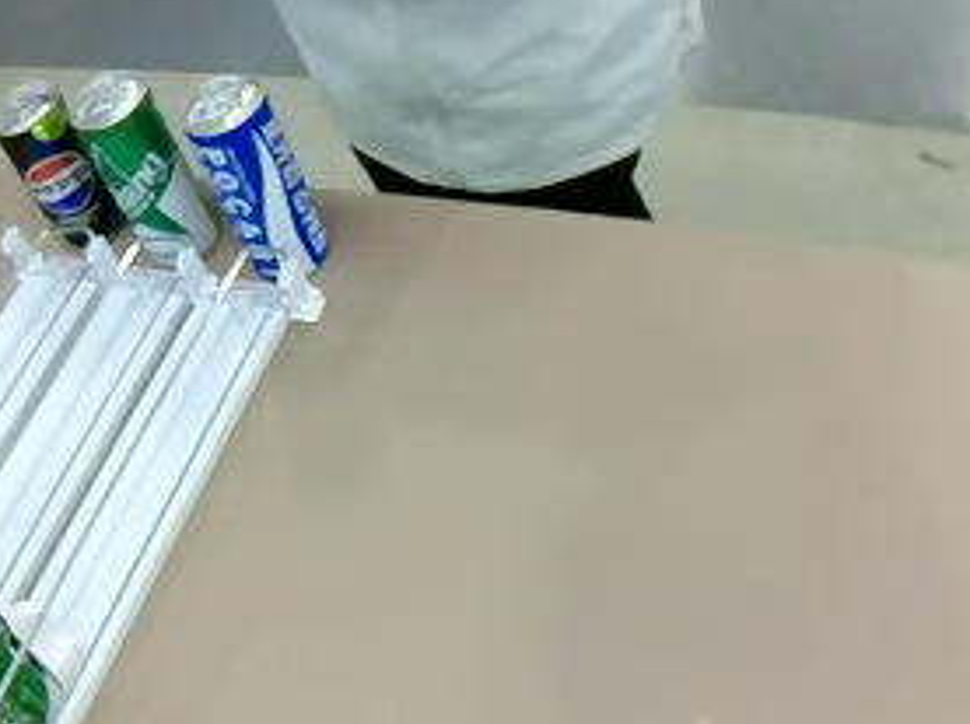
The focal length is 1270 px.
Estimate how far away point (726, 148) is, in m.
2.020
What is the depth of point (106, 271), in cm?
82.7
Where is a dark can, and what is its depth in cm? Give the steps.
Pixel: (29, 124)
Endpoints: (15, 89), (87, 237)
Size in the image = sqrt((87 - 15)^2 + (237 - 89)^2) = 165 px
Actual size ≈ 11.0 cm
Distance = focal length * actual size / size in the image = 1270 * 11.0 / 165 = 84.7 cm
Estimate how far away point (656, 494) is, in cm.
62.9
